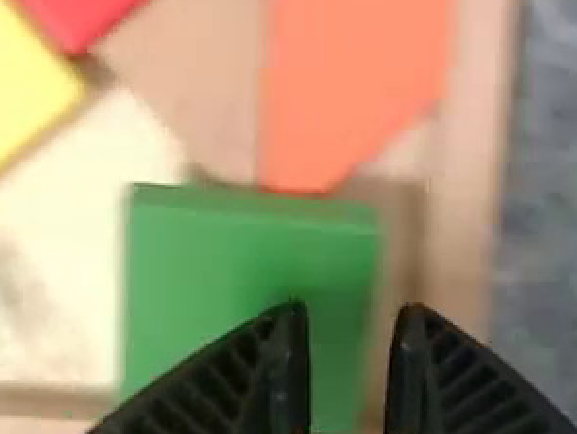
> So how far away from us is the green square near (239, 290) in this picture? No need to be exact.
approximately 0.13 m
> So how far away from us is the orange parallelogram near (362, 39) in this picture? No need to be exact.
approximately 0.14 m
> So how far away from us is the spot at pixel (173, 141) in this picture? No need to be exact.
approximately 0.14 m
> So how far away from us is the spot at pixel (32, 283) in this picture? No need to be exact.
approximately 0.14 m
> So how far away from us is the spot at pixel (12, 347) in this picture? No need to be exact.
approximately 0.14 m
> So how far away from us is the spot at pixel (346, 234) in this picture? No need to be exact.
approximately 0.13 m
